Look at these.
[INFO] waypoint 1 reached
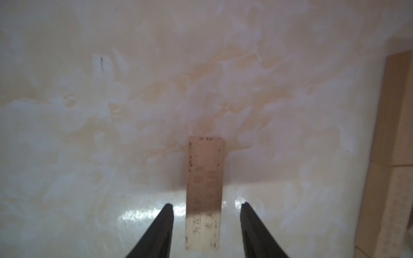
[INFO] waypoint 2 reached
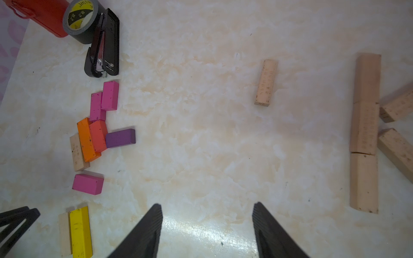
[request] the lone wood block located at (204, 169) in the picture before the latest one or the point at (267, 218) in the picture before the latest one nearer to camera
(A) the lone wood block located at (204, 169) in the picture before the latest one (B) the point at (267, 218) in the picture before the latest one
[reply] A
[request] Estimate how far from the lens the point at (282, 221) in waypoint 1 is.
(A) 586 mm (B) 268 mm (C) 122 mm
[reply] C
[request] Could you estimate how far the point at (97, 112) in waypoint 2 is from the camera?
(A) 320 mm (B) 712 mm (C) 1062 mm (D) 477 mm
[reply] A
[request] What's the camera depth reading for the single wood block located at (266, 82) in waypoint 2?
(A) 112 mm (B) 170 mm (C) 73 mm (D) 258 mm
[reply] D
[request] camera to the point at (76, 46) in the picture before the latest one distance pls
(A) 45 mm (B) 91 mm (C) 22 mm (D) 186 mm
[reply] B
